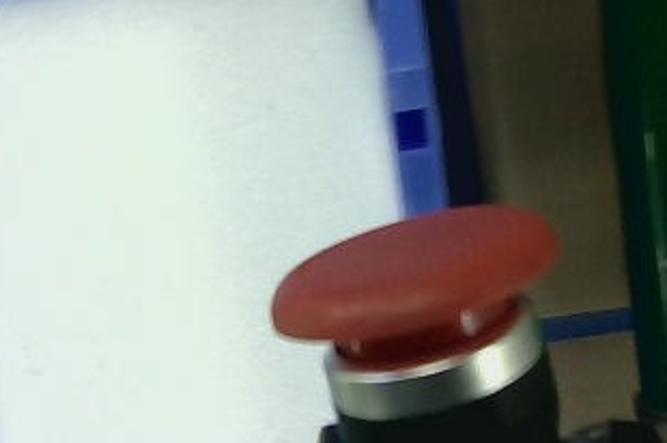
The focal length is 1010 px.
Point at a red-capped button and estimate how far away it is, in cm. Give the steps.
Position in the image: (420, 289)
Endpoints: (277, 328), (556, 252)
Size in the image = sqrt((556 - 277)**2 + (328 - 252)**2) = 289 px
True size ~ 4.3 cm
Distance = focal length * true size / size in the image = 1010 * 4.3 / 289 = 15.0 cm
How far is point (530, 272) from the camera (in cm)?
14.8
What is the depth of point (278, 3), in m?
0.354
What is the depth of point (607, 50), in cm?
33.3
